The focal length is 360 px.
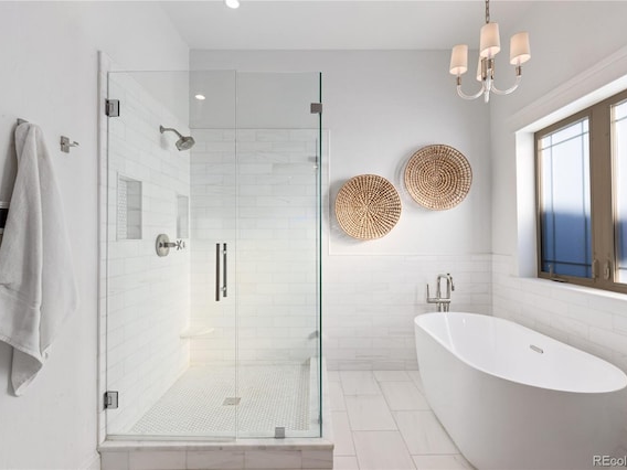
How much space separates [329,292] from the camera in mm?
3532

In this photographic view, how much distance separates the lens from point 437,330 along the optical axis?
3008 millimetres

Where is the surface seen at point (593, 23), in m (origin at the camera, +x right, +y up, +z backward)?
(1.75, 1.32, -2.30)

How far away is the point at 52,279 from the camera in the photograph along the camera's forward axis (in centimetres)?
145

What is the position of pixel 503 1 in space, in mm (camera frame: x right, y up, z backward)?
(1477, 1812, -2839)

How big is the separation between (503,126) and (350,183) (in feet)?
4.91

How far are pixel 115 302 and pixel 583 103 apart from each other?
10.7ft

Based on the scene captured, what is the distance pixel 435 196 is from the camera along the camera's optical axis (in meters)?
3.49

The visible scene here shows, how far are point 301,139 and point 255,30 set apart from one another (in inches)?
61.9

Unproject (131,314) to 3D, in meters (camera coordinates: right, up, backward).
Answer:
(-1.09, -0.48, -2.18)

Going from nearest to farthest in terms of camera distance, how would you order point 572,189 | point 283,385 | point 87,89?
point 87,89 → point 283,385 → point 572,189

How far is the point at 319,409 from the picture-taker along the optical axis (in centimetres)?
216

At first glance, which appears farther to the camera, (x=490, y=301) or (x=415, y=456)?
(x=490, y=301)

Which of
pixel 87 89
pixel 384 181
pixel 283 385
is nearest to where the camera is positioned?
pixel 87 89

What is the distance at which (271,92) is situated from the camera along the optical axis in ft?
7.47

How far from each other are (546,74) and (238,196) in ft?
8.06

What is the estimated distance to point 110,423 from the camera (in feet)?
6.67

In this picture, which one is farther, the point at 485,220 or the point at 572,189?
the point at 485,220

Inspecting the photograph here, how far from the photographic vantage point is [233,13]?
9.83ft

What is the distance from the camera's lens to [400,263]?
3.53 m

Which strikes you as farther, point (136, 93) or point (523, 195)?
point (523, 195)

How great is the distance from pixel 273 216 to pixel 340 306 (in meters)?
1.59

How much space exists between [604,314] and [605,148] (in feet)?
3.56
